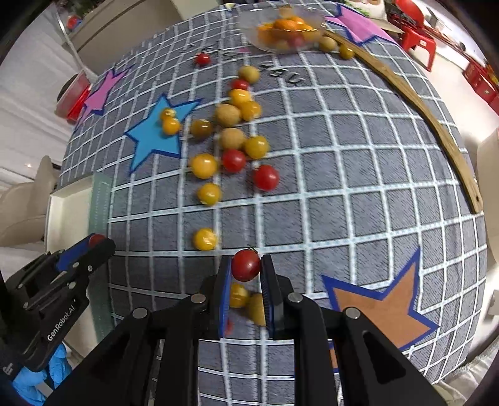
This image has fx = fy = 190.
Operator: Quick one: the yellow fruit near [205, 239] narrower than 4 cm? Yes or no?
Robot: Yes
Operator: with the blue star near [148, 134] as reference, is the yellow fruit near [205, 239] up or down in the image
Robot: down
